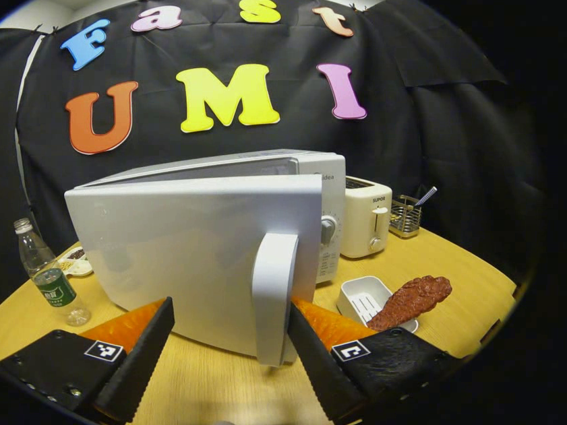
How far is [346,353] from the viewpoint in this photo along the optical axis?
7.2 centimetres

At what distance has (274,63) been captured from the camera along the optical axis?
0.63 meters

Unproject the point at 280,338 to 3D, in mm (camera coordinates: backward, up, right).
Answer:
(-127, -99, 4)

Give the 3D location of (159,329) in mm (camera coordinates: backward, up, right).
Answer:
(-94, -80, -67)

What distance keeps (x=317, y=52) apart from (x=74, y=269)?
3.891ft

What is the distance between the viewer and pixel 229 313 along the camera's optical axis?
0.17 metres

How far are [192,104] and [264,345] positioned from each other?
0.74 metres

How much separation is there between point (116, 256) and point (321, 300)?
11.82 inches

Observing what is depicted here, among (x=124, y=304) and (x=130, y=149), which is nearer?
(x=124, y=304)

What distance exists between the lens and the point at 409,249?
0.45 metres

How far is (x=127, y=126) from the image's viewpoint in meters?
0.51

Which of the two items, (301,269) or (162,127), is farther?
(162,127)

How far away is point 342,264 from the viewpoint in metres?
0.42

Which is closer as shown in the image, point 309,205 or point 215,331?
point 309,205

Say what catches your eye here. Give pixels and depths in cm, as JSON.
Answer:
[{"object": "white tray", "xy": [363, 296], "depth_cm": 30.7}]

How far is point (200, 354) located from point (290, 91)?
863mm

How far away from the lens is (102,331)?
0.06m

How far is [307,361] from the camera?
0.09 meters
